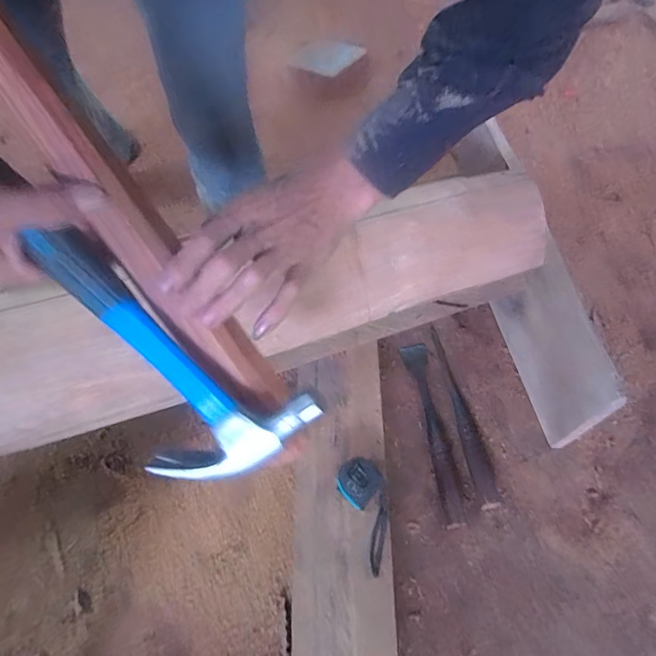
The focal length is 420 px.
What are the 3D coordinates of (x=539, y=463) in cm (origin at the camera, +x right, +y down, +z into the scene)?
(39.4, 25.2, 74.2)

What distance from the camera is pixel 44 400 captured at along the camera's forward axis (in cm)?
56.6

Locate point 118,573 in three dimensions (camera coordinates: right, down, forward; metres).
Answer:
(-0.349, 0.416, 0.737)

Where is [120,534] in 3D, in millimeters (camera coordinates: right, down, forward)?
(-360, 363, 765)

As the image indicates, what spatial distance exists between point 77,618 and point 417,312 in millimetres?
743

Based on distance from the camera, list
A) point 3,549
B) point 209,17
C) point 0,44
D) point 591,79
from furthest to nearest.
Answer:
point 591,79 → point 3,549 → point 209,17 → point 0,44

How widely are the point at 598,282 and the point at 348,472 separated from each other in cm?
72.2

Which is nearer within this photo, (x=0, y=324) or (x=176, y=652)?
(x=0, y=324)

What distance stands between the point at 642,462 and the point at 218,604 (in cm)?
78.4

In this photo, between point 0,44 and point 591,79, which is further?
point 591,79

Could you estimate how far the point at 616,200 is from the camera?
1.002m

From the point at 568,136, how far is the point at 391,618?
1.255 m

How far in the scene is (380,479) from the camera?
0.616m

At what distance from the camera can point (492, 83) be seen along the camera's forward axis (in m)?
0.289

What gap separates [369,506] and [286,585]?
0.211 metres

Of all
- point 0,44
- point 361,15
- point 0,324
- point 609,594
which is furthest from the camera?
point 361,15

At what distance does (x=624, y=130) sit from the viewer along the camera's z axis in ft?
3.717

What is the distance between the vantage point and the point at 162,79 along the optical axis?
0.544 m

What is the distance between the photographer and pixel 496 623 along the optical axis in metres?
0.638

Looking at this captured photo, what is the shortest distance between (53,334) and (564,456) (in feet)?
2.744

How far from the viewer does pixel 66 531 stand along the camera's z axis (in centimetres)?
77.4

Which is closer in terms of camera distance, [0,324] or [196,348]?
[196,348]

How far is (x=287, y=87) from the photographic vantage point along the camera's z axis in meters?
1.332
